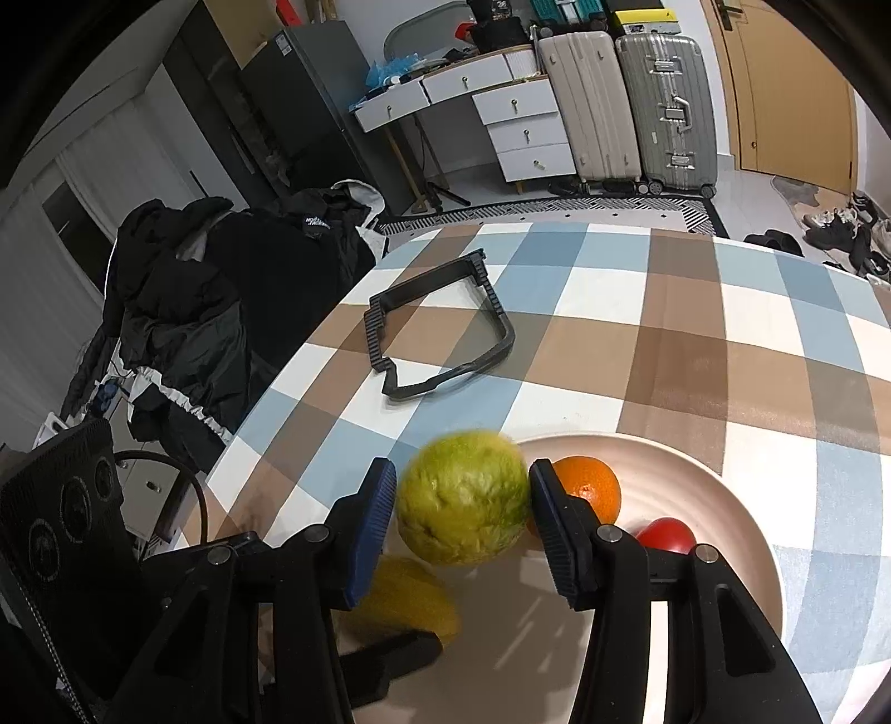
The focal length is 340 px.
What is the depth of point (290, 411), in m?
0.290
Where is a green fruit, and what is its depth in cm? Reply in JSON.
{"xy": [462, 496], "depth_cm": 9.4}
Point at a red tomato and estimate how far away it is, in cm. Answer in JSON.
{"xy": [666, 534], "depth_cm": 10.6}
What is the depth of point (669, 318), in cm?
20.5
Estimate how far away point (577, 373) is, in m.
0.207
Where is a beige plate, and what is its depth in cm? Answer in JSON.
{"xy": [515, 662], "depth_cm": 11.6}
